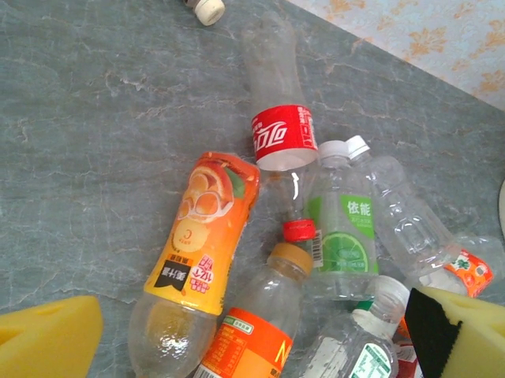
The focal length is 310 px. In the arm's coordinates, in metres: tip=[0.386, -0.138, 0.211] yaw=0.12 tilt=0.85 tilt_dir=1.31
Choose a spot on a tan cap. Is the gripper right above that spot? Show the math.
Tan cap: at (292, 257)
Where the gripper would land: (179, 298)
Error right in the image ≈ 0.100 m
Error up in the image ≈ 0.032 m
Image right, in the arm's axes = (cos(yaw), sin(yaw)) = (cos(0.12), sin(0.12)) = (0.993, 0.120)
Image up, in the arm's axes = (-sin(yaw), cos(yaw)) = (-0.120, 0.993)
Move = error right × image right + error up × image up = 0.100 × (0.993, 0.120) + 0.032 × (-0.120, 0.993) = (0.095, 0.044) m
Goal = tip + move = (0.386, -0.138) + (0.095, 0.044) = (0.481, -0.094) m
Distance to move = √(0.095² + 0.044²) = 0.105 m
Lined up (within 0.02 m)? 0.105 ≥ 0.02, so no
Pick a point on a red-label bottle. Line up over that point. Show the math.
Red-label bottle: at (282, 138)
Where the gripper would land: (179, 298)
Error right in the image ≈ 0.086 m
Error up in the image ≈ 0.139 m
Image right, in the arm's axes = (cos(yaw), sin(yaw)) = (cos(0.12), sin(0.12)) = (0.993, 0.120)
Image up, in the arm's axes = (-sin(yaw), cos(yaw)) = (-0.120, 0.993)
Move = error right × image right + error up × image up = 0.086 × (0.993, 0.120) + 0.139 × (-0.120, 0.993) = (0.069, 0.148) m
Goal = tip + move = (0.386, -0.138) + (0.069, 0.148) = (0.455, 0.010) m
Distance to move = √(0.069² + 0.148²) = 0.163 m
Lined up to begin with (within 0.02 m)? 0.163 ≥ 0.02, so no
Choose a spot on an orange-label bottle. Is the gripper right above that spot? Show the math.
Orange-label bottle: at (209, 236)
Where the gripper would land: (179, 298)
Error right in the image ≈ 0.020 m
Error up in the image ≈ 0.044 m
Image right, in the arm's axes = (cos(yaw), sin(yaw)) = (cos(0.12), sin(0.12)) = (0.993, 0.120)
Image up, in the arm's axes = (-sin(yaw), cos(yaw)) = (-0.120, 0.993)
Move = error right × image right + error up × image up = 0.020 × (0.993, 0.120) + 0.044 × (-0.120, 0.993) = (0.015, 0.046) m
Goal = tip + move = (0.386, -0.138) + (0.015, 0.046) = (0.401, -0.092) m
Distance to move = √(0.015² + 0.046²) = 0.048 m
Lined up (within 0.02 m)? 0.048 ≥ 0.02, so no
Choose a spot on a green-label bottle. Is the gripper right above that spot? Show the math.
Green-label bottle: at (345, 236)
Where the gripper would land: (179, 298)
Error right in the image ≈ 0.146 m
Error up in the image ≈ 0.051 m
Image right, in the arm's axes = (cos(yaw), sin(yaw)) = (cos(0.12), sin(0.12)) = (0.993, 0.120)
Image up, in the arm's axes = (-sin(yaw), cos(yaw)) = (-0.120, 0.993)
Move = error right × image right + error up × image up = 0.146 × (0.993, 0.120) + 0.051 × (-0.120, 0.993) = (0.139, 0.068) m
Goal = tip + move = (0.386, -0.138) + (0.139, 0.068) = (0.525, -0.070) m
Distance to move = √(0.139² + 0.068²) = 0.155 m
Lined up (within 0.02 m)? 0.155 ≥ 0.02, so no
